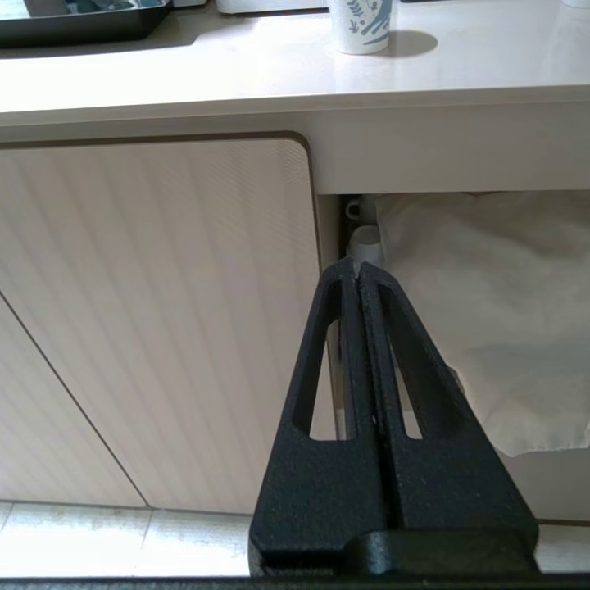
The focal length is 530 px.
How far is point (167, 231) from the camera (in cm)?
57.3
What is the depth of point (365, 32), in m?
0.501
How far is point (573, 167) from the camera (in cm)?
49.4
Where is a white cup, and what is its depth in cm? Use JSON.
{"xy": [355, 31], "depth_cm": 50.2}
